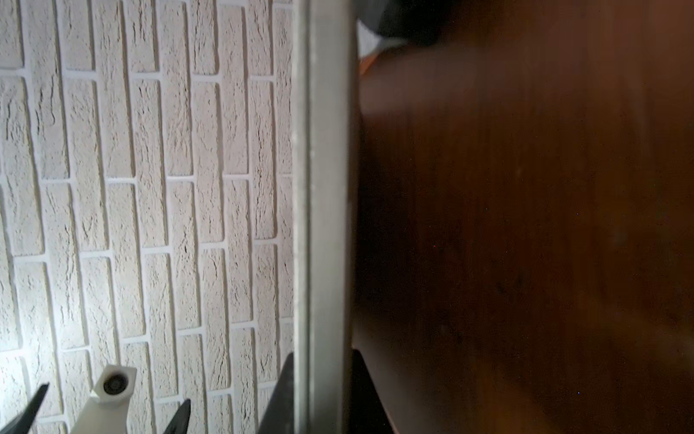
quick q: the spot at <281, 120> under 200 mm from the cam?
No.

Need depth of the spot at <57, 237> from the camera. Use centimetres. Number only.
46.1

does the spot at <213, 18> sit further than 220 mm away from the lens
Yes.

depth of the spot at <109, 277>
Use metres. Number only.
0.493

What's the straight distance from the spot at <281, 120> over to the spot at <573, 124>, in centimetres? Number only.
52.5

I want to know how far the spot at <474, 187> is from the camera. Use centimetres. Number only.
10.0

